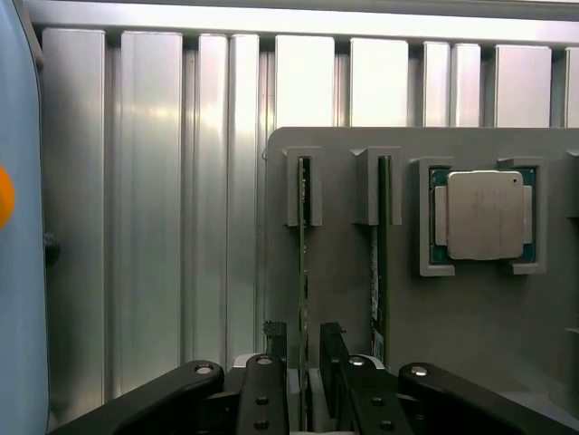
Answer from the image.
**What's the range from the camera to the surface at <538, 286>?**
7.4in.

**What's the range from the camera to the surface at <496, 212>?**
6.7in.

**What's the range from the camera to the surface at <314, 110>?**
7.3in.

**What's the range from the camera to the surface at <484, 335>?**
7.3in.

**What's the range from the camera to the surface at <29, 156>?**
5.8in.

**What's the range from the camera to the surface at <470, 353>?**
7.3in.

